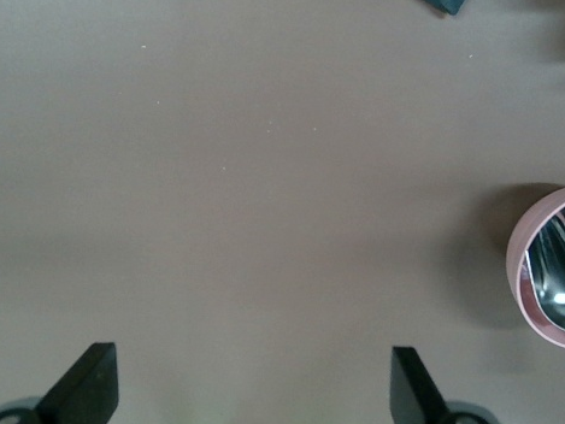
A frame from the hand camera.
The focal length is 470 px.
What's the as-the-crow-flies distance from the spot at pixel (557,299) to the spot at pixel (93,124) in cm? Tell me briefly.

Roughly 57.1 centimetres.

how far is the spot at pixel (531,404) from the spot at pixel (182,333) in real life
(Unit: cm) Tell me briefly.

49.7 centimetres

Distance of the spot at pixel (109,40) from the lens in cm? Tell me briefly.

Maybe 51.3 centimetres.

